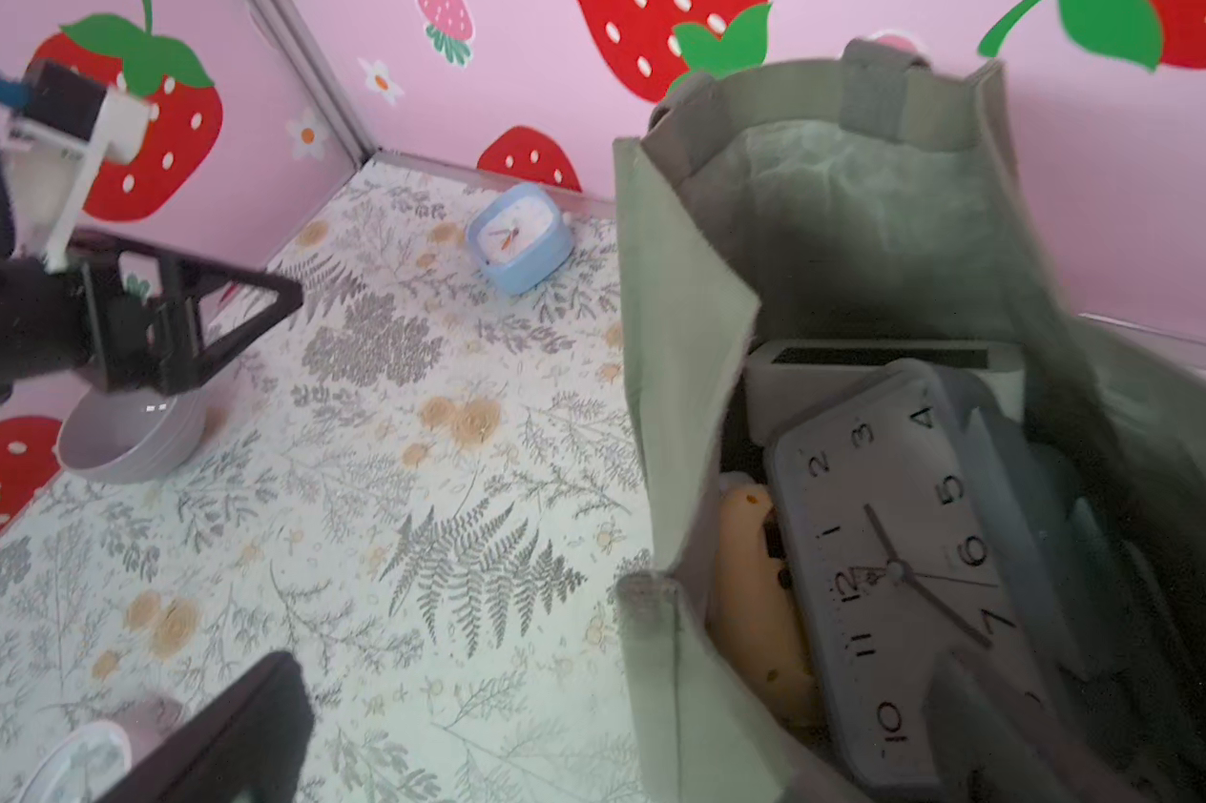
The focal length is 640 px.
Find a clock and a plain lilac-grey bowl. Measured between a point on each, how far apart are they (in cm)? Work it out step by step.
Clock: at (523, 241), depth ≈ 61.4 cm
Plain lilac-grey bowl: at (109, 441), depth ≈ 57.5 cm
Difference across the image ≈ 40.4 cm
Depth difference = 61.4 − 57.5 = 3.9 cm
Total distance = √(difference across the image² + depth difference²) = √(40.4² + 3.9²) = 40.6 cm
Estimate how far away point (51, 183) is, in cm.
27.2
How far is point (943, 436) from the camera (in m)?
0.258
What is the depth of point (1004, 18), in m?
0.383
